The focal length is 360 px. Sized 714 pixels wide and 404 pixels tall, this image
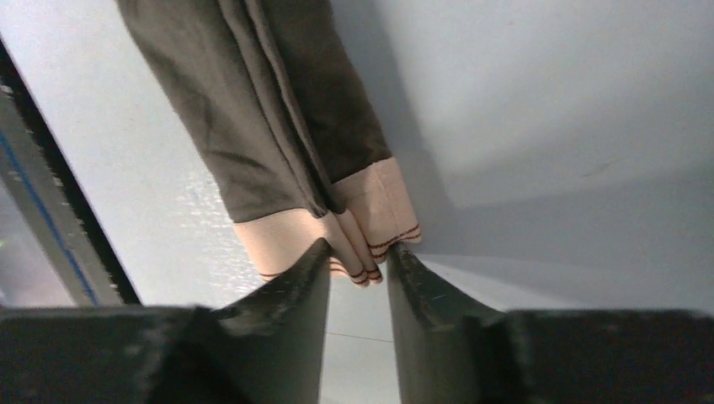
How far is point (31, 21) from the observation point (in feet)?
0.729

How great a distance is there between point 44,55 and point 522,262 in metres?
0.305

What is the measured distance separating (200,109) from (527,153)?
0.407 feet

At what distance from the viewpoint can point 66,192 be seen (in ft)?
1.003

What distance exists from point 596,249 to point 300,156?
0.102 m

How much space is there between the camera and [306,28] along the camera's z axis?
0.398 ft

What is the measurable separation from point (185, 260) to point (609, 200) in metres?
0.246

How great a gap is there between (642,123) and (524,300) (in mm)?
71

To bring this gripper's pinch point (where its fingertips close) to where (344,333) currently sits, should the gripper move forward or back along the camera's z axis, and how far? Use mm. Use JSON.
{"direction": "forward", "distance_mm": 46}

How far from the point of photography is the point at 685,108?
8.9 centimetres

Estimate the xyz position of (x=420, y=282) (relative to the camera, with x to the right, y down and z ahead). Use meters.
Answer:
(0.016, 0.021, 0.095)

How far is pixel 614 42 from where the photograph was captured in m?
0.091

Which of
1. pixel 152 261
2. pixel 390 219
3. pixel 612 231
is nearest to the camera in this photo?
pixel 612 231

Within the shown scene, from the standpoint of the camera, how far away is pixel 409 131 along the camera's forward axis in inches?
5.07

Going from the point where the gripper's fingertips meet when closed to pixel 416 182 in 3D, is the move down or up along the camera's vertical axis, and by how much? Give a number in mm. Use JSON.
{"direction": "up", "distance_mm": 25}

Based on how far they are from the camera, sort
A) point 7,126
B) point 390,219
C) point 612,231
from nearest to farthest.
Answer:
1. point 612,231
2. point 390,219
3. point 7,126

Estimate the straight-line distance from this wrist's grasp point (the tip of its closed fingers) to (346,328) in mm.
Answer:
66

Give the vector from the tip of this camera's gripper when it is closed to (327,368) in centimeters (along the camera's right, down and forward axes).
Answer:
(-1.9, 8.3, 6.9)

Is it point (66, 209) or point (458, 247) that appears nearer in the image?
point (458, 247)

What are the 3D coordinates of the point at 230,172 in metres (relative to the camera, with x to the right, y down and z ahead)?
(-0.055, -0.013, 0.152)

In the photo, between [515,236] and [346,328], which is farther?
[346,328]

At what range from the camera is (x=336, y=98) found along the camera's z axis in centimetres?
12.7

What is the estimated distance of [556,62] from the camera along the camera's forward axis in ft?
0.324

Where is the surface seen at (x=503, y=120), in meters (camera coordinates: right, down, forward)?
(0.045, -0.026, 0.112)

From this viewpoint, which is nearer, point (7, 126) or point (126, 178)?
point (126, 178)

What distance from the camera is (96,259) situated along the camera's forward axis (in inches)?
12.92
